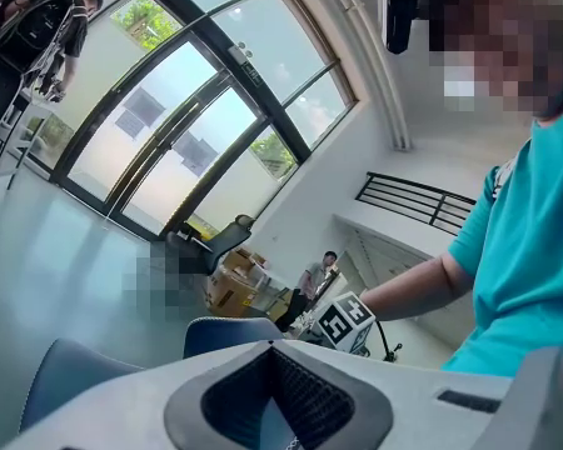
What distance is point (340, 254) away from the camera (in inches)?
170.60

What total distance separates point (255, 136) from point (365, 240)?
3315 mm

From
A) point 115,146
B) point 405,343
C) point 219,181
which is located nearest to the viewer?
point 115,146

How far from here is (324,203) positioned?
3448 mm

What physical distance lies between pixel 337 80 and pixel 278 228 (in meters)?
3.022

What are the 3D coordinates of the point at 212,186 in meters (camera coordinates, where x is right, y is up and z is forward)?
(-0.937, 0.536, 2.479)

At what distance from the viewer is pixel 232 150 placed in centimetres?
249.6

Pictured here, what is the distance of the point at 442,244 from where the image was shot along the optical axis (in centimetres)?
233.2

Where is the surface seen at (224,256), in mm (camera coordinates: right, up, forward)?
(-723, -400, 2309)

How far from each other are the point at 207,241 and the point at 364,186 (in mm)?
3305

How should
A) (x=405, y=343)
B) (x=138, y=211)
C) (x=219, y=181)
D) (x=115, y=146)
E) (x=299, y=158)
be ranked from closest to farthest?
(x=115, y=146)
(x=138, y=211)
(x=219, y=181)
(x=299, y=158)
(x=405, y=343)

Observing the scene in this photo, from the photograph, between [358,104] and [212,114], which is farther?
[358,104]

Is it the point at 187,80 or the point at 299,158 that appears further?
the point at 299,158

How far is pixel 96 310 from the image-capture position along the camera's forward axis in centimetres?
79.9

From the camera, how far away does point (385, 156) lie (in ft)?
13.251

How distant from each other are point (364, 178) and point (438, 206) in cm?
158.5

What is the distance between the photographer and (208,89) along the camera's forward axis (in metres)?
2.068

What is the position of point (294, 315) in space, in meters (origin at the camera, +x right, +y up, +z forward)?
(0.202, -1.283, 2.496)

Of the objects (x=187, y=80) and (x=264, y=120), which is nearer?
(x=187, y=80)

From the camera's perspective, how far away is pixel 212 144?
2.354m

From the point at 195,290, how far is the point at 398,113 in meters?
4.739

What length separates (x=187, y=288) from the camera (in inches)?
77.33

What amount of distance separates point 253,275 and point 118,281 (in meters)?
1.685
